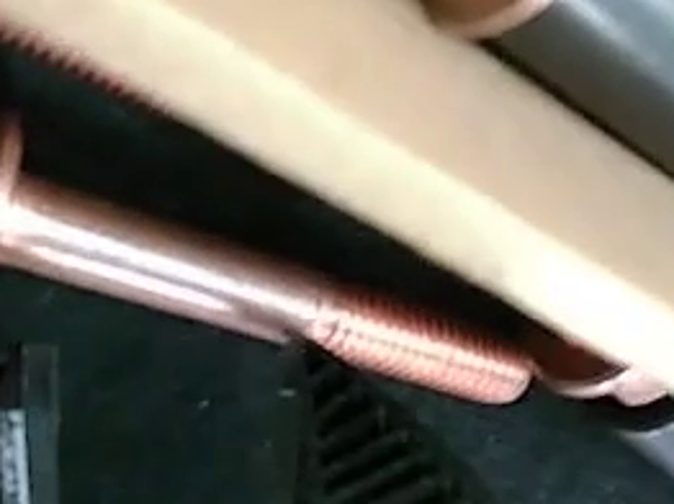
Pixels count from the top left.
Depth of the point at 124,160 from the viewer? (in m)
Answer:
0.118
distance from camera to the copper bolt located at 176,273? (in m)
Answer:
0.117
Which sits closer to the camera, the point at 86,207 or the point at 559,291, in this frame?
Answer:
point at 559,291
